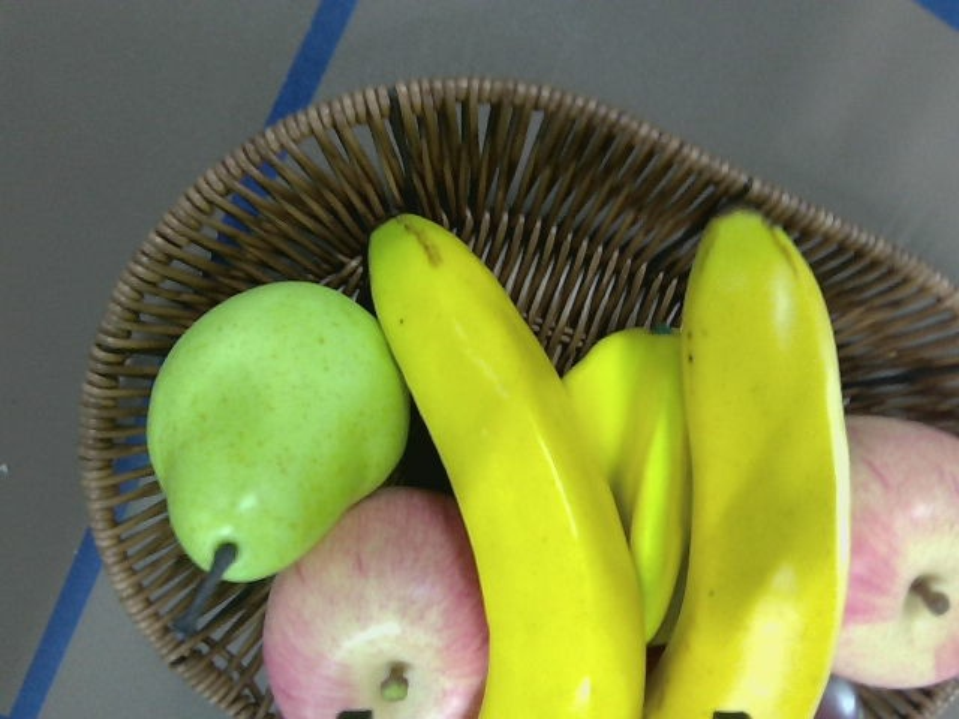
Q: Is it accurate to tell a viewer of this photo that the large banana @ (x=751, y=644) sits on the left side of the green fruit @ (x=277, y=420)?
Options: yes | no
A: no
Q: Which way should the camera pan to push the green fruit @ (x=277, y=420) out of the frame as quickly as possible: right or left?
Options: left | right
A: right
